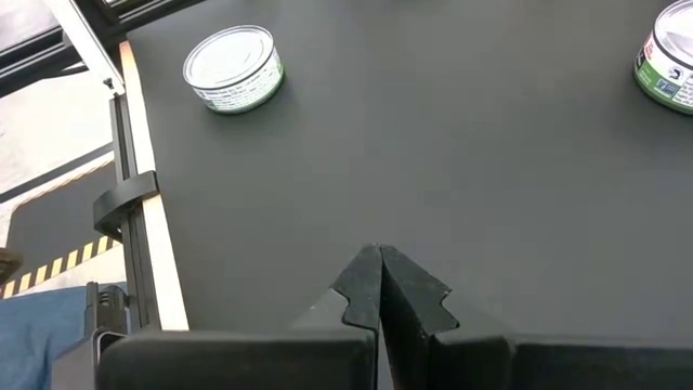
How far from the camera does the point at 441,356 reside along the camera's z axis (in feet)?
0.181

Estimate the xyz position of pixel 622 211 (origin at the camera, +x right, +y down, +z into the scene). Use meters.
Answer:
(0.162, 0.009, 0.204)

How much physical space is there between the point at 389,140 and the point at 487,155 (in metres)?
0.071

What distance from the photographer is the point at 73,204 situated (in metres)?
1.499

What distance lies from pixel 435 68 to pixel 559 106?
0.100 metres

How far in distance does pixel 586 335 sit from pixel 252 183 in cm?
23.1

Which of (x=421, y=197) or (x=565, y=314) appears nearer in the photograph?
(x=565, y=314)

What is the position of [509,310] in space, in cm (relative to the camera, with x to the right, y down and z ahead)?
(8.8, 6.1, 18.9)

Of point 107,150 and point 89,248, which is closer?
point 89,248

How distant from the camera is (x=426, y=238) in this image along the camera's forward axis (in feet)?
0.723

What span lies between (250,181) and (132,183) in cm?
10.4

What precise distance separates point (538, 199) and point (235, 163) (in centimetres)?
22.4

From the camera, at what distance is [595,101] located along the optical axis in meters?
0.248

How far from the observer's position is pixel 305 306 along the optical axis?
21.3 centimetres

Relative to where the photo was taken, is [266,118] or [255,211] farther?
[266,118]

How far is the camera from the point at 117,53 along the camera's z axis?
413mm

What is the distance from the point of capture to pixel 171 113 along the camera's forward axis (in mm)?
338

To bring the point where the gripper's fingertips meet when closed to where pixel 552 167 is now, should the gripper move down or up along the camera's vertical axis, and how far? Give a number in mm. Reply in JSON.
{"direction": "up", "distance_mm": 38}

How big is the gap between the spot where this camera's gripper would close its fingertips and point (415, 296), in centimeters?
3.7

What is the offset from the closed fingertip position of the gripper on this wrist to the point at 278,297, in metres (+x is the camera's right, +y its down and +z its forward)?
(-0.053, 0.044, 0.111)

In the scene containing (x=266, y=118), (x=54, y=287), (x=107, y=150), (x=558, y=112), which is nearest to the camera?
(x=558, y=112)

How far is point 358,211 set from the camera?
24.0 cm

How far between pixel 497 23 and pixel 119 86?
388 mm

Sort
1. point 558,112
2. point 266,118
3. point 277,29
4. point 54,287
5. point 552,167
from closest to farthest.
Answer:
point 552,167
point 558,112
point 266,118
point 277,29
point 54,287

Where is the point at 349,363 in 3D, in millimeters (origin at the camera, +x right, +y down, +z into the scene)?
(0, 16, 34)

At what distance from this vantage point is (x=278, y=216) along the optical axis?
0.251 m

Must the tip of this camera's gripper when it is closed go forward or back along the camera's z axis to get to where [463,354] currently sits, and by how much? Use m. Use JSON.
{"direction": "back", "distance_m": 0.061}
